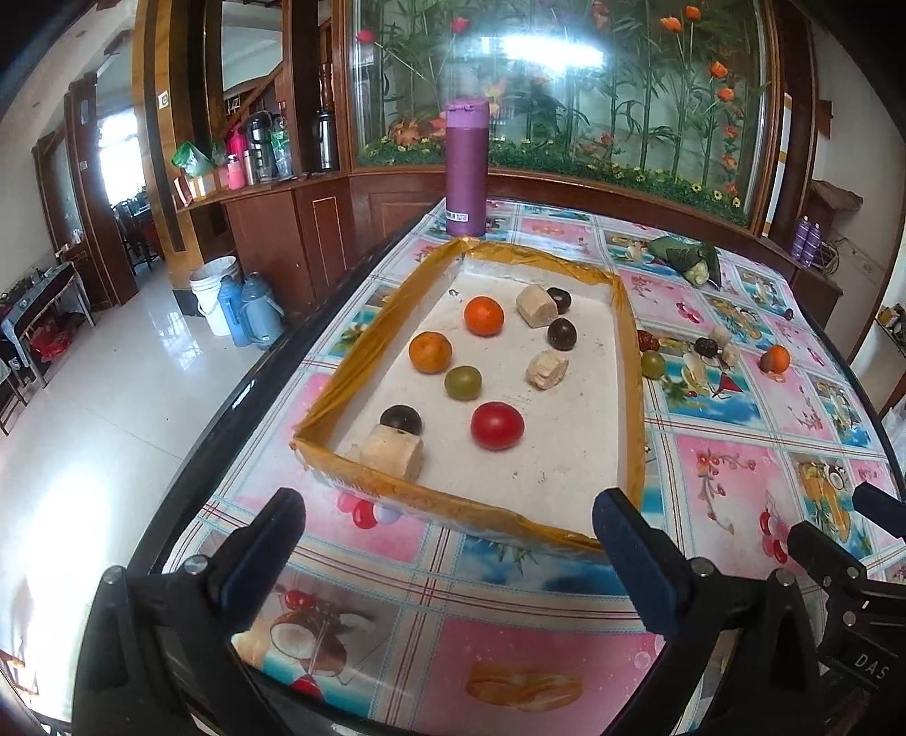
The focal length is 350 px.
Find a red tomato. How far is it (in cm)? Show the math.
Position in the image: (497, 425)
Edges: (470, 426), (524, 426)
Size in pixels = 524 - 470 = 54 px
Actual size ≈ 3.3 cm
Depth = focal length × actual size / size in pixels = 350 × 3.3 / 54 = 21.4 cm
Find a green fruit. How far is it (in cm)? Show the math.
Position in the image: (463, 383)
Edges: (444, 383), (482, 383)
Size in pixels = 482 - 444 = 38 px
Actual size ≈ 2.6 cm
Depth = focal length × actual size / size in pixels = 350 × 2.6 / 38 = 23.9 cm
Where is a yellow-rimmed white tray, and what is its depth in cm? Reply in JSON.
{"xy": [470, 513], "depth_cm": 14.8}
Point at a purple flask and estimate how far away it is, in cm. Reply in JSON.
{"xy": [466, 167], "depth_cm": 42.2}
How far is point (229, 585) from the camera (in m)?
0.06
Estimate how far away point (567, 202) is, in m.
1.14
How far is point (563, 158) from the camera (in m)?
1.07
